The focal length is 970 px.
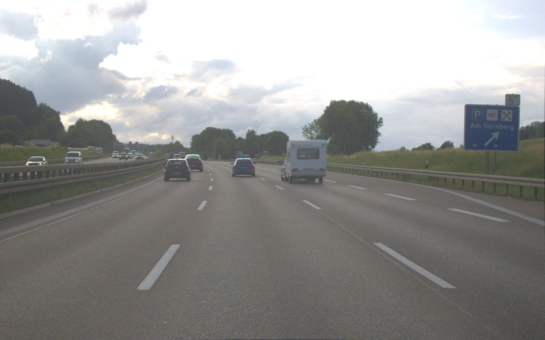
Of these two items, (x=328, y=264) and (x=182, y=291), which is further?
(x=328, y=264)

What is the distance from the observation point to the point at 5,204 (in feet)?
83.9

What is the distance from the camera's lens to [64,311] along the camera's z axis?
31.8ft

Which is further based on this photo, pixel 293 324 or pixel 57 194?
pixel 57 194

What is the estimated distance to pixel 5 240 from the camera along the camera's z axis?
18.2 m

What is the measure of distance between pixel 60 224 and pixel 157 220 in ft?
8.57

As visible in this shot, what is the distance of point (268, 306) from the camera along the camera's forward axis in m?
9.97

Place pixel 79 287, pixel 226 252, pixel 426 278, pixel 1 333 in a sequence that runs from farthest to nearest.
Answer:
pixel 226 252 → pixel 426 278 → pixel 79 287 → pixel 1 333

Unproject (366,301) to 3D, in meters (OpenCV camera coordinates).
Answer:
(1.02, 1.43, 10.35)

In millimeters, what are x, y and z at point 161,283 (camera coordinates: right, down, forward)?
(-1326, 1417, 11837)

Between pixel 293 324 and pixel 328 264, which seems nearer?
pixel 293 324

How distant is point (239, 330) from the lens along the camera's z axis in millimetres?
8643

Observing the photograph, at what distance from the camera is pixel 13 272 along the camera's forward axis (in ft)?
43.2

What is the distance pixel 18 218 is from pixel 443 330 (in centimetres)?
1750

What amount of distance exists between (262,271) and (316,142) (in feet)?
135

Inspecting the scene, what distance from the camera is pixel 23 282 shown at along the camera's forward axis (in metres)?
12.0

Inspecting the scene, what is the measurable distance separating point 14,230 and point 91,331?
12515 mm

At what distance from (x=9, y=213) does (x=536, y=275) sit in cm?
1597

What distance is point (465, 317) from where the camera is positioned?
928cm

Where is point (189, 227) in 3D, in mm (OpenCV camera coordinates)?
(-1809, 1334, 21593)

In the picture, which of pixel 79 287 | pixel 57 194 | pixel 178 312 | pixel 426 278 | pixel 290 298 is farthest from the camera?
pixel 57 194

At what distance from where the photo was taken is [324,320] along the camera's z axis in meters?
9.17

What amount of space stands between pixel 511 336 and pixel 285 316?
2.19 meters
